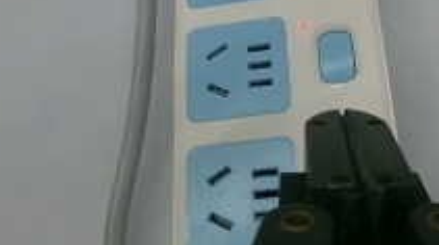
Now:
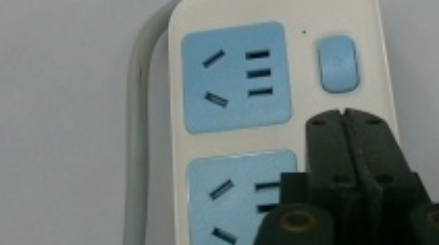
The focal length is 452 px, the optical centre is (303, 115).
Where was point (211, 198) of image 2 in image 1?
[207, 59]
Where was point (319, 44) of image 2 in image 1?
out of view
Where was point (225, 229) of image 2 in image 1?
[219, 84]
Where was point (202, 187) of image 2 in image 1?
[200, 51]
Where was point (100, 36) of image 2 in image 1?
out of view
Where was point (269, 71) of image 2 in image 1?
out of view
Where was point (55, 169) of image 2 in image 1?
[72, 68]
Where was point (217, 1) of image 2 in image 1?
out of view
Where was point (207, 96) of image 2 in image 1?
out of view
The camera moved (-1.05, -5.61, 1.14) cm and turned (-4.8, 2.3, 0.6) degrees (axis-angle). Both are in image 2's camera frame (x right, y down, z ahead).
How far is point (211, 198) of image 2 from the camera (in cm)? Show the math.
Match in image 1: (207, 59)
Lens distortion: small
Corrected for the turn = (207, 59) rotated by (4.8, -2.3, -0.6) degrees = (186, 20)
Shift in y = 20 - 198 = -178 px
Pixels from centre = 20 - 115 = -95 px
Depth = (focal length * move down - pixels from centre * move ahead) / shift = (452 * (-5.61) - (-95) * 1.14) / (-178) = (-2535.72 - (-108.3)) / (-178) = -2427.42 / (-178) = 13.6 cm
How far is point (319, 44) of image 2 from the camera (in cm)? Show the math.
Match in image 1: out of view, so can't triangulate
Depth ~ 14.5 cm
